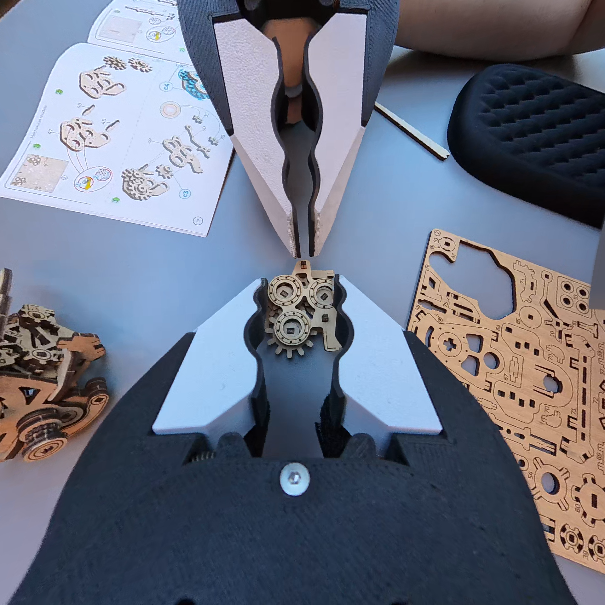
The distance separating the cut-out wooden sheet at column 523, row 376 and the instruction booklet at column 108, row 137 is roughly 32 centimetres.
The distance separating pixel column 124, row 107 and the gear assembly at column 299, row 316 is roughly 21 centimetres.
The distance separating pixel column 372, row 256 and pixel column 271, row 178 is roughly 9 centimetres.
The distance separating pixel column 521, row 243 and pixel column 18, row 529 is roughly 34 centimetres.
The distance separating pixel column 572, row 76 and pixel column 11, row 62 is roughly 49 centimetres.
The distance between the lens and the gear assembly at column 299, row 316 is 14 centimetres.
